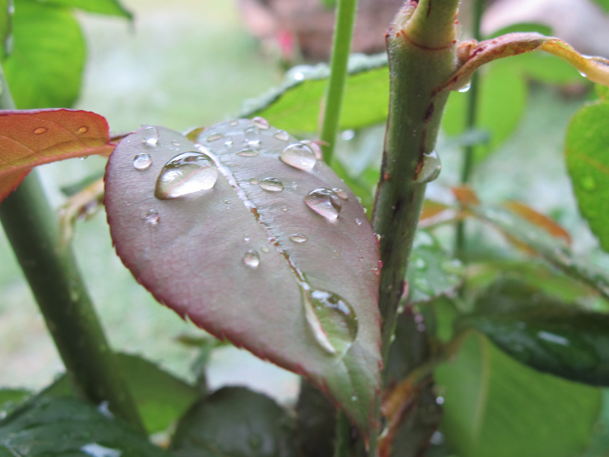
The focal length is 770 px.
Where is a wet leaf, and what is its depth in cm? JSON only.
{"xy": [254, 249], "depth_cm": 8.6}
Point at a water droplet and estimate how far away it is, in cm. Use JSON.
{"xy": [330, 320], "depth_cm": 8.0}
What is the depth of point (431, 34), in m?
0.091
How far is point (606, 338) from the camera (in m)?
0.136
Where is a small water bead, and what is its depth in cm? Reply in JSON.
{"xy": [186, 176], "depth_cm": 9.4}
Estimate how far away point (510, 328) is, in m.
0.140
